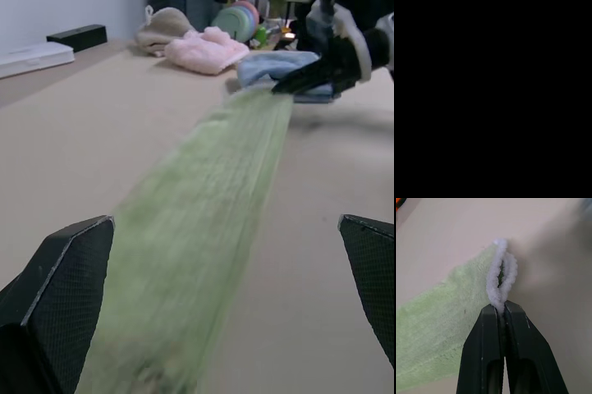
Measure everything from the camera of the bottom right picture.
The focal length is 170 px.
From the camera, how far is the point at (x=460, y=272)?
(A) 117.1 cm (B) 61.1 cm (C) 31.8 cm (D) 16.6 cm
D
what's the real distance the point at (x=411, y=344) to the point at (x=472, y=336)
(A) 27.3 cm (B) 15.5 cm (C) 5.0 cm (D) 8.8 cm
B
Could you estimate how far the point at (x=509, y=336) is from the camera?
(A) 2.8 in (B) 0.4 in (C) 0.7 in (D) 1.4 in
A
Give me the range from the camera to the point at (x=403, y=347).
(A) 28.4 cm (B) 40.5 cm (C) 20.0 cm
C
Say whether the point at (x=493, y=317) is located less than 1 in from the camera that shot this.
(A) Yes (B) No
B
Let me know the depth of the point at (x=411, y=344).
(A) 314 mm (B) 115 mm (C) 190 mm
C
